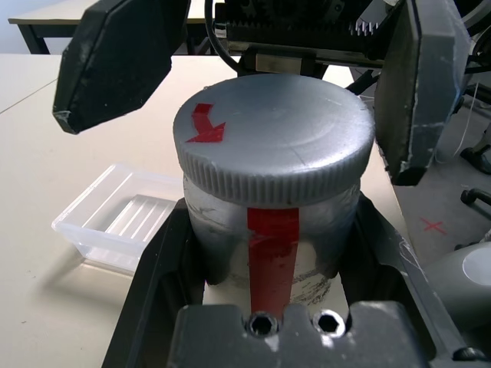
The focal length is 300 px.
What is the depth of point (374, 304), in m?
0.064
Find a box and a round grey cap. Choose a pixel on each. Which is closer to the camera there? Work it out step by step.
Box: pixel (115, 218), depth ≈ 29.6 cm
Round grey cap: pixel (273, 141), depth ≈ 7.3 cm
Depths: 7.3 < 29.6
Closer: round grey cap
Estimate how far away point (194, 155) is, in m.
0.070
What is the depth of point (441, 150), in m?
1.710
